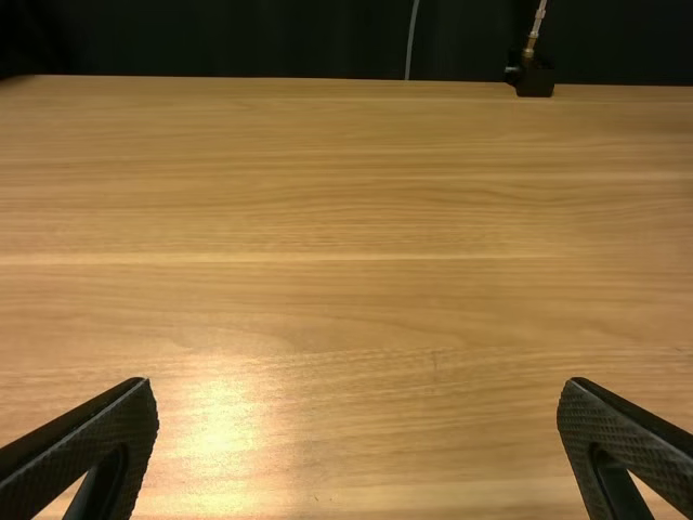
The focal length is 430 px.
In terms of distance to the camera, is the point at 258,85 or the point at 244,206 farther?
the point at 258,85

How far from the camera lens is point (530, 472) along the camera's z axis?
0.20 metres

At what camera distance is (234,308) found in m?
0.27

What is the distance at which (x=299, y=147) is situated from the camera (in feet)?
1.41

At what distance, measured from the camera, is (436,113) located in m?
0.50

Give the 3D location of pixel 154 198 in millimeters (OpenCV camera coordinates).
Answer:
(-166, -50, 357)

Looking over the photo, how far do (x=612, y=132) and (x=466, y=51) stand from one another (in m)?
0.22

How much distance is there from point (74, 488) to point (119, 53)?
563 mm

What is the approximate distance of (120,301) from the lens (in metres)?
0.27

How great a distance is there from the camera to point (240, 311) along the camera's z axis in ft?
0.89

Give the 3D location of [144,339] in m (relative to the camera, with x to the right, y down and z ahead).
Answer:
(-0.123, 0.049, 0.251)

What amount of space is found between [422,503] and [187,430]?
119 mm

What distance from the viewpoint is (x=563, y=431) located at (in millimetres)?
80

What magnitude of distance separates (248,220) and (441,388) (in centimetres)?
19.7

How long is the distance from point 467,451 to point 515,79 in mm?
504

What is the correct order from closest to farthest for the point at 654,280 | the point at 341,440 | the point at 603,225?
the point at 341,440, the point at 654,280, the point at 603,225

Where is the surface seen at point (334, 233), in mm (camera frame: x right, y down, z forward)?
(-13, -19, 331)

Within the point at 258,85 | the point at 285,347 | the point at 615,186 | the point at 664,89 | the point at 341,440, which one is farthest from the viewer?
the point at 664,89

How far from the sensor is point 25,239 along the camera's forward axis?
313 millimetres

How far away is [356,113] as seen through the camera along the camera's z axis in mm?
493

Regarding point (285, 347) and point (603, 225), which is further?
point (603, 225)

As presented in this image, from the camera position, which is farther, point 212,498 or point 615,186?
point 615,186

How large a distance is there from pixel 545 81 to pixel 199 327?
1.694 feet
